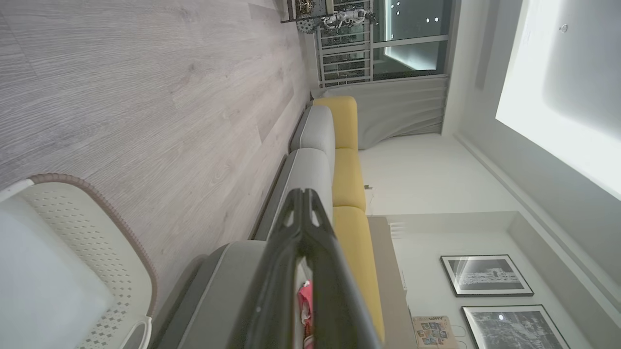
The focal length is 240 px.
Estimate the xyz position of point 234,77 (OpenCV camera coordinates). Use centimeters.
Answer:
(-34.9, -42.1, 111.4)

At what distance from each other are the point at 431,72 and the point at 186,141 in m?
4.157

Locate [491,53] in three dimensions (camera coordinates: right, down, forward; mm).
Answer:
(2450, -1513, 3060)

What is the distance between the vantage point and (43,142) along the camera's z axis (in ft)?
1.237

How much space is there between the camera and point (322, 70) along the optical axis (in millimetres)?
3906

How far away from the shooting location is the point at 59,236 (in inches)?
13.35

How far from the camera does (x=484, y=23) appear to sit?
122.58 inches

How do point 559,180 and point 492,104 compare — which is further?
point 492,104

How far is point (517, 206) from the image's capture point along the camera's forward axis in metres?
2.403

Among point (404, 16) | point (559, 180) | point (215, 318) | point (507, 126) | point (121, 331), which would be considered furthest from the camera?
point (404, 16)

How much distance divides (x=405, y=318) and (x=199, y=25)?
6.518 ft

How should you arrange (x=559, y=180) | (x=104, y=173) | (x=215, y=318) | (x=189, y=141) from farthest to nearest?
(x=559, y=180) → (x=189, y=141) → (x=215, y=318) → (x=104, y=173)

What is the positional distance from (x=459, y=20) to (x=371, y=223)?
3.038 metres

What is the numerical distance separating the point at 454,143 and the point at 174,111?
4080 mm

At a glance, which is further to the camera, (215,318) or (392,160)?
(392,160)

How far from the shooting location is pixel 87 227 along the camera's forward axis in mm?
347

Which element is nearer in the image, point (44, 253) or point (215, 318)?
point (44, 253)

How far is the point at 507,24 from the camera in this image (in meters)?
2.737

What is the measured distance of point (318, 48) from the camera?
371.6 centimetres

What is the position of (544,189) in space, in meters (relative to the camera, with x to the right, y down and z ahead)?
(2.466, 0.245, 2.353)

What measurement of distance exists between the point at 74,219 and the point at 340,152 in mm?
2862

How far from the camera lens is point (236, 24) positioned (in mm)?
1166

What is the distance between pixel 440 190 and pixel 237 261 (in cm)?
272.8
